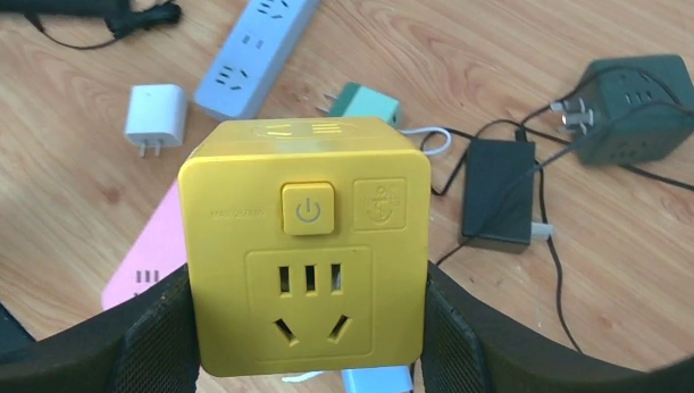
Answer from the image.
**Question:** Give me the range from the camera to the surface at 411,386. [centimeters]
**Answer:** The depth is 30.1 cm.

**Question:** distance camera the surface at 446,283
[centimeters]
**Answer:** Estimated at 12.0 cm.

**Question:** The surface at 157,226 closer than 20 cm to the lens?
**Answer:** Nope

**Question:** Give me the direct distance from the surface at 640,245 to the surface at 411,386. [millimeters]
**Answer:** They're about 185 mm apart.

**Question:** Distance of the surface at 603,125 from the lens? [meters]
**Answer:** The depth is 0.315 m.

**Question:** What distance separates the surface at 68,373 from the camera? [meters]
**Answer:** The camera is 0.067 m from the surface at 68,373.

